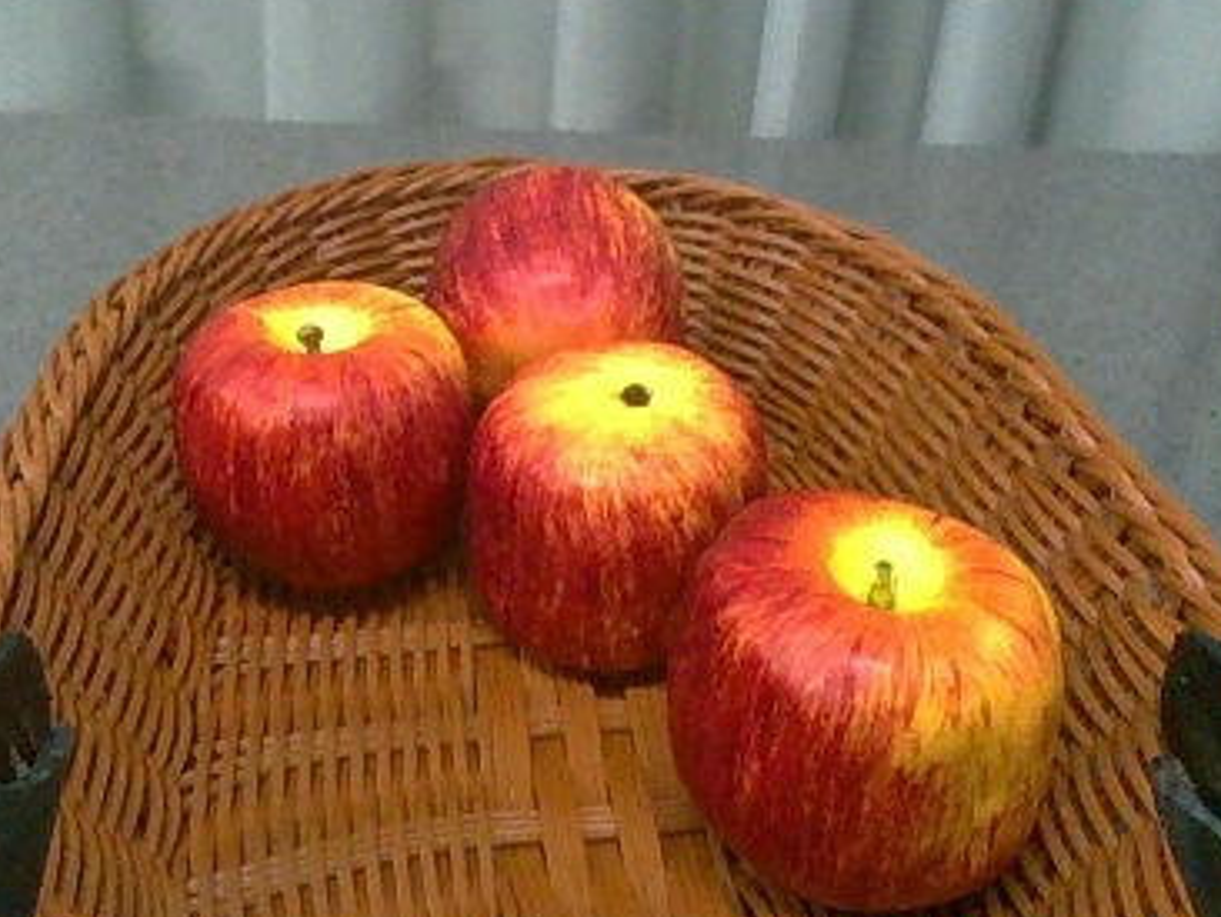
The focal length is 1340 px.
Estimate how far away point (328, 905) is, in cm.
24.6
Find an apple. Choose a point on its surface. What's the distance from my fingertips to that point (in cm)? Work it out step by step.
Where the fingertips would meet: pixel (579, 653), depth: about 10.2 cm
Apple: pixel (865, 698), depth: about 21.3 cm
Ahead = object depth - fingertip depth = 21.3 - 10.2 = 11.1 cm
Right of the fingertips: about 5.6 cm
Down from the fingertips: about 3.1 cm
Total distance = sqrt(ahead^2 + right^2 + down^2) = sqrt(11.1^2 + 5.6^2 + 3.1^2) = 12.8 cm
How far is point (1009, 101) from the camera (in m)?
0.646
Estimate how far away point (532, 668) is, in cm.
29.9
